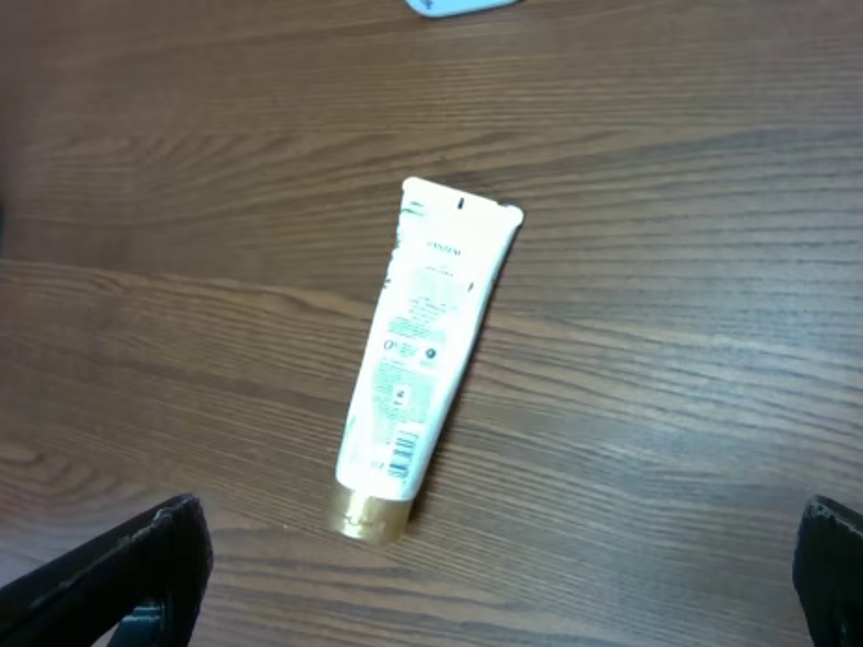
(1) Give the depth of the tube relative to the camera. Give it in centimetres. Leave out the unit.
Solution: 37.4
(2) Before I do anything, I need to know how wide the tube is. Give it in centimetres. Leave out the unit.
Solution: 5.9
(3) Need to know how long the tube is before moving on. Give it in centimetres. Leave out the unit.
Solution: 21.5
